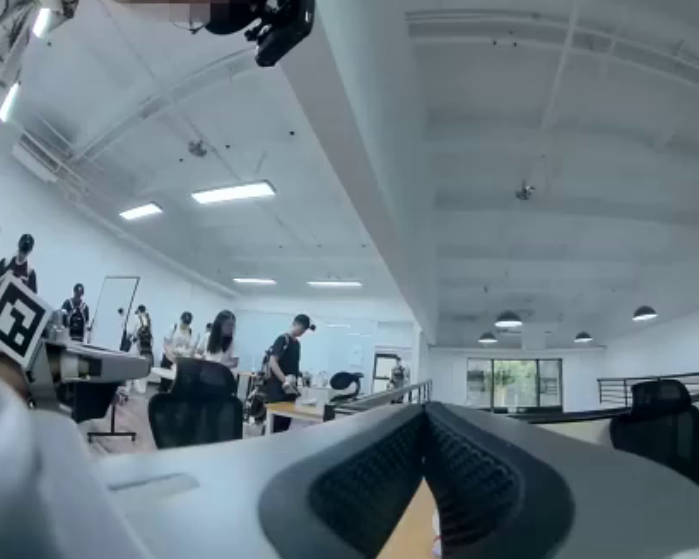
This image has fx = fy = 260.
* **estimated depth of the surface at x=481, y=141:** 7.8 ft
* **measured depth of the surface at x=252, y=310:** 22.0 ft
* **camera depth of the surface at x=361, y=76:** 3.2 ft
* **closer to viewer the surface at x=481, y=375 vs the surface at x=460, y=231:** The surface at x=460, y=231
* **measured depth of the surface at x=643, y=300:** 11.0 ft
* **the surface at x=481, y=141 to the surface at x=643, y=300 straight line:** 18.0 ft
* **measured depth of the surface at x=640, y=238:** 8.7 ft
